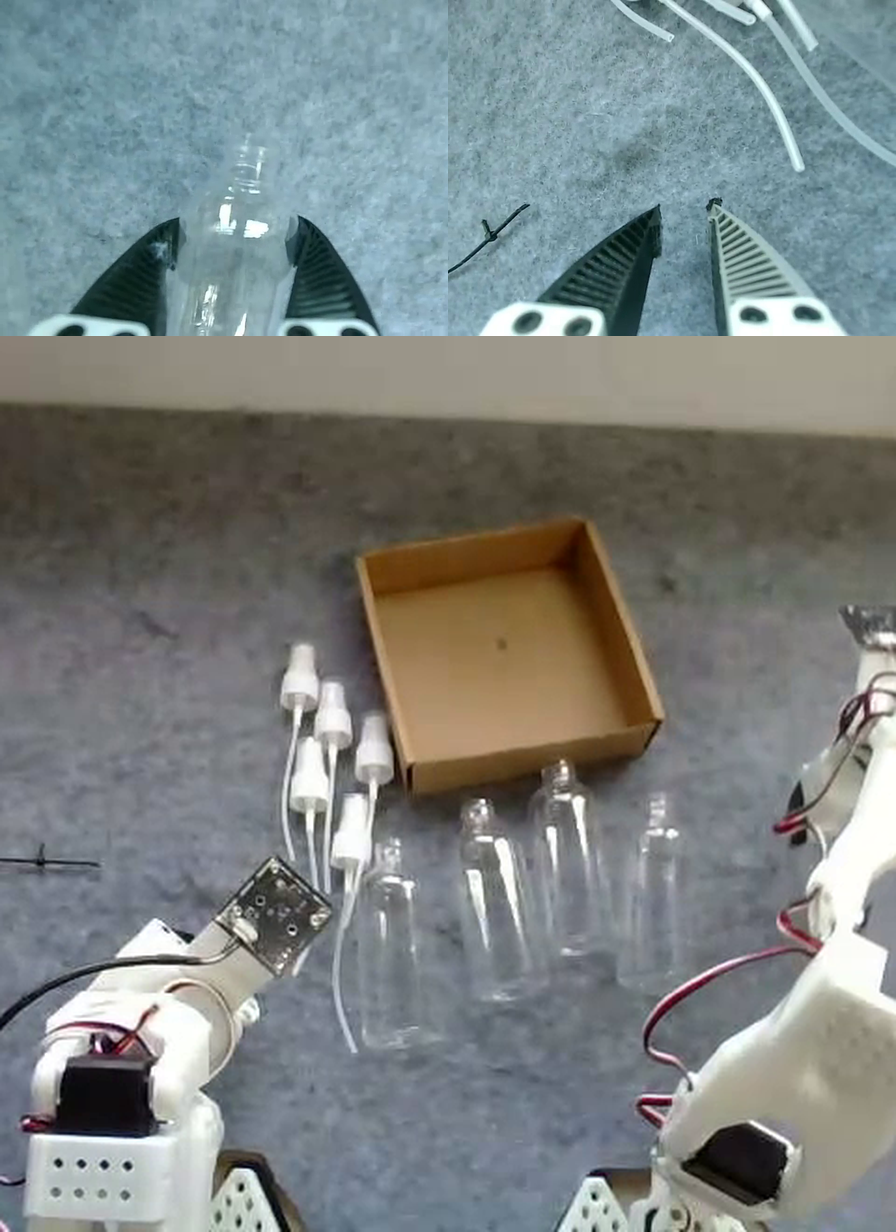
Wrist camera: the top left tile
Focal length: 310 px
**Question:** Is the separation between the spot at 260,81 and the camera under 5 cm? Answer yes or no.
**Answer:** no

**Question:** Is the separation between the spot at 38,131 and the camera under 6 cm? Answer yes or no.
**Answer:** no

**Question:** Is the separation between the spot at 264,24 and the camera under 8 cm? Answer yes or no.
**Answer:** no

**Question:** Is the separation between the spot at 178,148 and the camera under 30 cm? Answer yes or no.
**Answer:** yes

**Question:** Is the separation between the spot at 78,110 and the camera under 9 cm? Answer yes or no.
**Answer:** no

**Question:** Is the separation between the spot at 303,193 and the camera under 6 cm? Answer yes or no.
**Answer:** no

